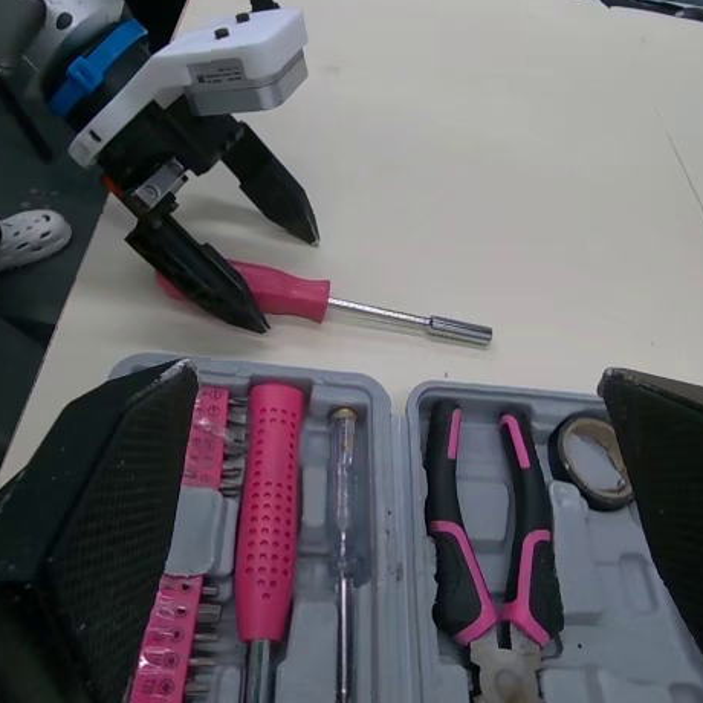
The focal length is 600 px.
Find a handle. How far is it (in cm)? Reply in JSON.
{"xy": [465, 612], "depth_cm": 21.7}
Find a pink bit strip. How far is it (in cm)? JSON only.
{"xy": [168, 634], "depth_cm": 19.6}
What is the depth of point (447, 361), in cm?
30.6
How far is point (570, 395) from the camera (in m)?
0.280
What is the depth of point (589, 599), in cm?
23.3
